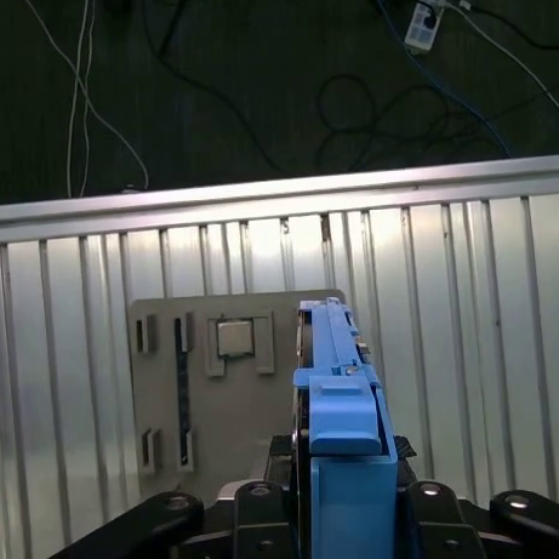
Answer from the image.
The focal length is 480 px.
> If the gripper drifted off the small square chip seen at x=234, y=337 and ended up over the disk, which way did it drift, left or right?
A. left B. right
B
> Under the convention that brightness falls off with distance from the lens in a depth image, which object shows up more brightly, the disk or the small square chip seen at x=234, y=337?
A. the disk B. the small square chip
A
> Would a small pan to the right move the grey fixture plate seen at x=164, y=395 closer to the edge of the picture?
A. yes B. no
A
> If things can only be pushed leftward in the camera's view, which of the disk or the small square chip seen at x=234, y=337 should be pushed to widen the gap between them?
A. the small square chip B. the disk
A
